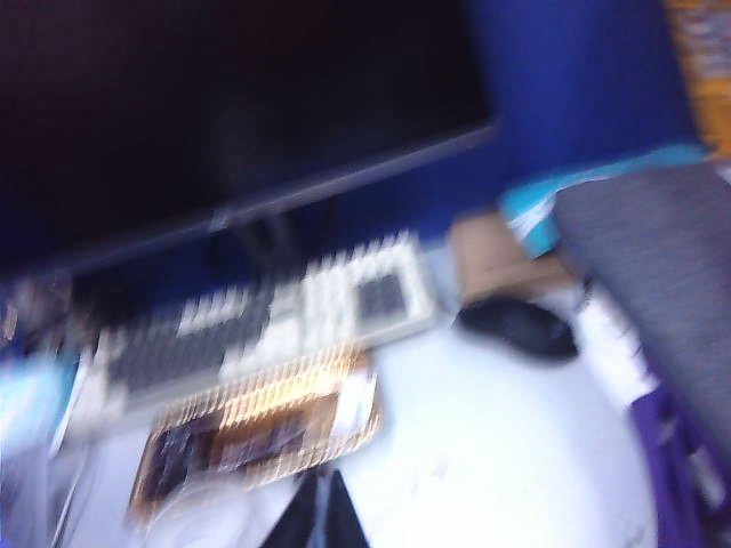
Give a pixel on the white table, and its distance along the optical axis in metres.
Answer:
[503,434], 0.417 metres

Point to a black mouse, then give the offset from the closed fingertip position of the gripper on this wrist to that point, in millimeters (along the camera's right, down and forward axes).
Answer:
(516,325), offset (141, 12, 377)

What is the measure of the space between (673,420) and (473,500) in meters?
0.146

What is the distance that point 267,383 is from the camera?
1.757 ft

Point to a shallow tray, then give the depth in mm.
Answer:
[257,428], 490 mm

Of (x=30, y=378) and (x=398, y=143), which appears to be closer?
(x=398, y=143)

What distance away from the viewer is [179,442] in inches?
20.09

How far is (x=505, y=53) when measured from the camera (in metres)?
0.571

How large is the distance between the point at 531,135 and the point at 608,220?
0.230m

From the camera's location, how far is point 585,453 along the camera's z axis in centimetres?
37.8

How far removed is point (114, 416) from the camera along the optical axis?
1.887 ft

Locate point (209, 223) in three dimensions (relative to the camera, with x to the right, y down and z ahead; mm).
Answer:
(-176, -53, 563)

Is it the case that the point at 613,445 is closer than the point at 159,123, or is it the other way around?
the point at 613,445

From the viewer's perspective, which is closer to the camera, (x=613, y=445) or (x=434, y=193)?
(x=613, y=445)

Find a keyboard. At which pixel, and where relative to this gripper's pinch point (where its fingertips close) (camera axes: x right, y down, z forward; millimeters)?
[264,321], offset (-118, 21, 516)

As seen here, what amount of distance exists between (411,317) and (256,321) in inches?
7.69

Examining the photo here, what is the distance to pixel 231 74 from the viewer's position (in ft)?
1.583

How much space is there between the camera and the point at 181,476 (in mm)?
471

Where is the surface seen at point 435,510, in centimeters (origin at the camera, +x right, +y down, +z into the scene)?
(4.7, 17.5, 38.2)

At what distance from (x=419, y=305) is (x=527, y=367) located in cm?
12.9

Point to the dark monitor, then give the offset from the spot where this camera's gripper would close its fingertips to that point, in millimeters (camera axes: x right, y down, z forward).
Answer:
(230, 103), offset (-126, -198, 400)

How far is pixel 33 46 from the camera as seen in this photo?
1.535ft
